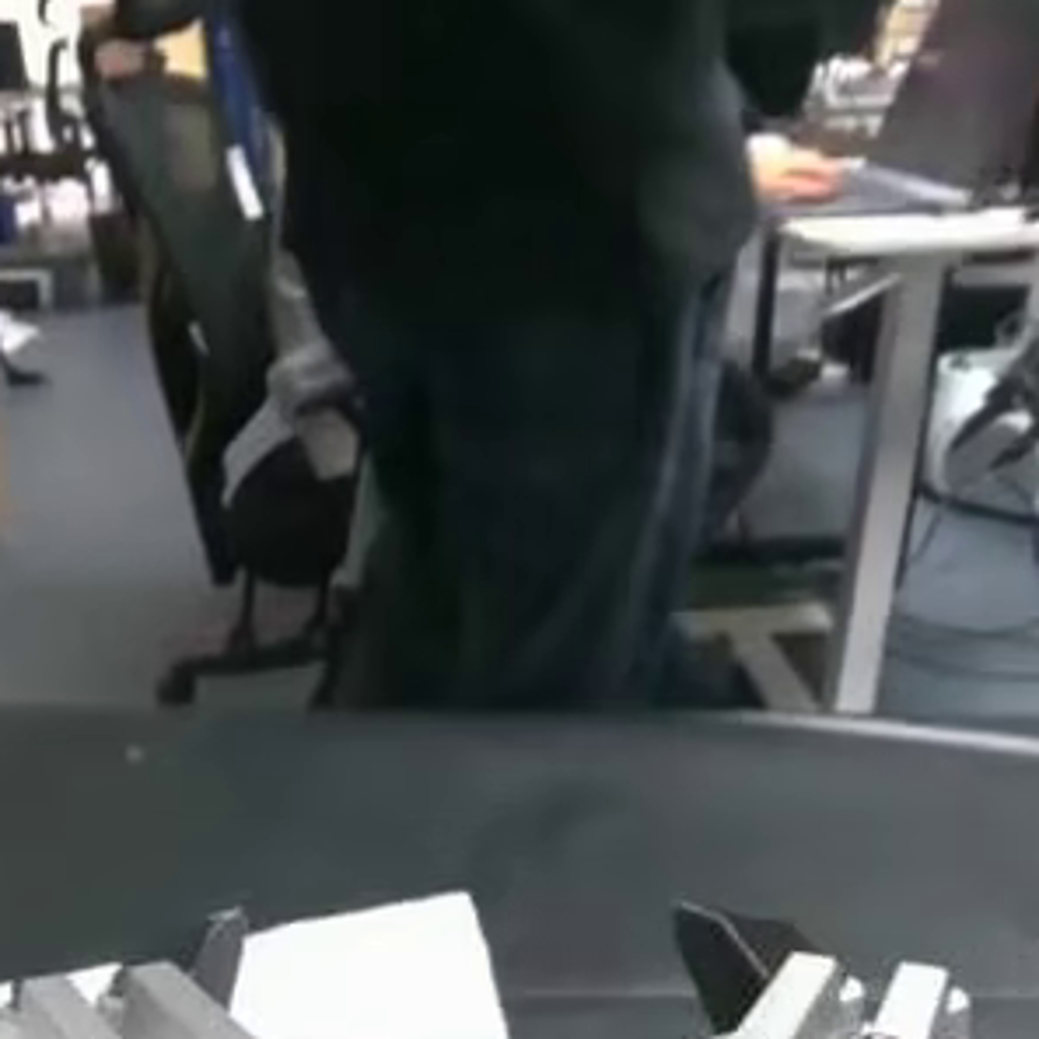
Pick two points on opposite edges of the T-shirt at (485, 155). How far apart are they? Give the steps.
Real size ≈ 29.9 cm
Opposite edges: (288, 155), (743, 155)
Size in pixels = 743 − 288 = 455 px
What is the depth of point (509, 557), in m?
0.85
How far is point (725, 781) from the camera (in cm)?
36.7
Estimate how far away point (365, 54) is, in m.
0.71
